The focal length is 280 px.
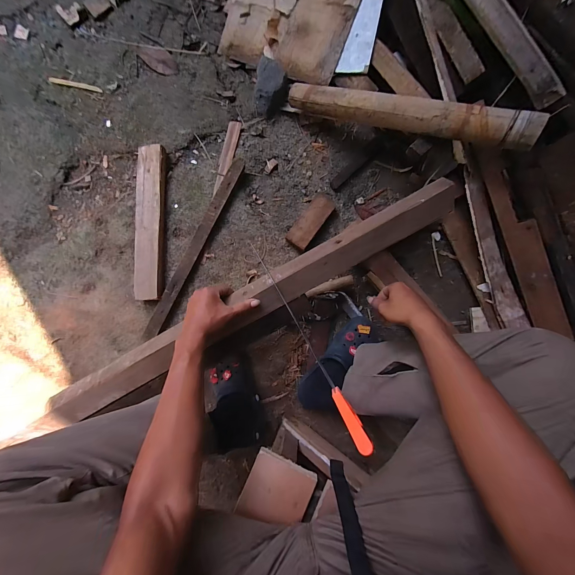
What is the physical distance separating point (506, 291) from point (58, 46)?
135.2cm

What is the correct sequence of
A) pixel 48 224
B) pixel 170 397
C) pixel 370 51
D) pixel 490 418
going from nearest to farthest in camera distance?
1. pixel 490 418
2. pixel 170 397
3. pixel 370 51
4. pixel 48 224

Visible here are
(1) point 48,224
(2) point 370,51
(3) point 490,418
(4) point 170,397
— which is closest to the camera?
(3) point 490,418

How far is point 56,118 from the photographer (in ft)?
2.491

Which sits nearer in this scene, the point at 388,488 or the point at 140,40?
the point at 388,488

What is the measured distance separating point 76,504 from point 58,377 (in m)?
0.566

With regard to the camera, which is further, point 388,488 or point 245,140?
point 245,140

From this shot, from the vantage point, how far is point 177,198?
0.738 meters

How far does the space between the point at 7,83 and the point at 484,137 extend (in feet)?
3.901

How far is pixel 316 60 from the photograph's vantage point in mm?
709

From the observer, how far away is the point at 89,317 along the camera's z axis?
0.715 metres

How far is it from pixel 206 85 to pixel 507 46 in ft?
2.289

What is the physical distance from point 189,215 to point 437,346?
0.647 m

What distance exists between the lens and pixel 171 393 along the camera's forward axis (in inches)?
15.75

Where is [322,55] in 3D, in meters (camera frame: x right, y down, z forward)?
(0.088, -0.590, 0.703)

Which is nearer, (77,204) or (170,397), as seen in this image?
(170,397)

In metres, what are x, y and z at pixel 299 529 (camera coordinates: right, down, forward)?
(0.018, 0.348, 0.397)

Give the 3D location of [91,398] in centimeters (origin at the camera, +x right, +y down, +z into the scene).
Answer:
(-37.5, 21.1, 53.1)

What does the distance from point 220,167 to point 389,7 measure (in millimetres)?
568

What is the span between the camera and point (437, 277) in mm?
725

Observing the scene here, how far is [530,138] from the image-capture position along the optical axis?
1.635ft

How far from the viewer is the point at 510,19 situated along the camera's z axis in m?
0.530

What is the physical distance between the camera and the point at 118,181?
76.9cm
